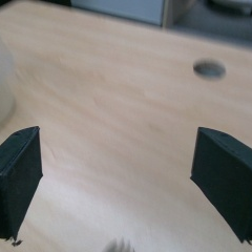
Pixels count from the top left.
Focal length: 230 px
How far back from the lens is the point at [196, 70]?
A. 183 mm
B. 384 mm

B

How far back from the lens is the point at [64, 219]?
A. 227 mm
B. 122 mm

A

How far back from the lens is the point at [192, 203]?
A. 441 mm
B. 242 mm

B

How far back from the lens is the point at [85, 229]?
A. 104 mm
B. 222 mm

B

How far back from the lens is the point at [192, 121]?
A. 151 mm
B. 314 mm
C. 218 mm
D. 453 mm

B

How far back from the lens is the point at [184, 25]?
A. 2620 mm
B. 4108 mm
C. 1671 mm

C

